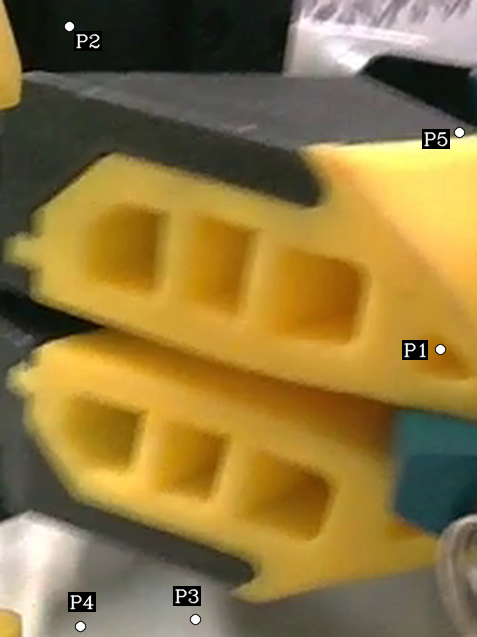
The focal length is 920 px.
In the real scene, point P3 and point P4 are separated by 0.8 inches, point to point.
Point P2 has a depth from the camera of 5.1 inches.
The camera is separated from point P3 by 6.0 inches.
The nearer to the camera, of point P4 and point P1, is point P1.
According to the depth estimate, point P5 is 4.4 inches from the camera.
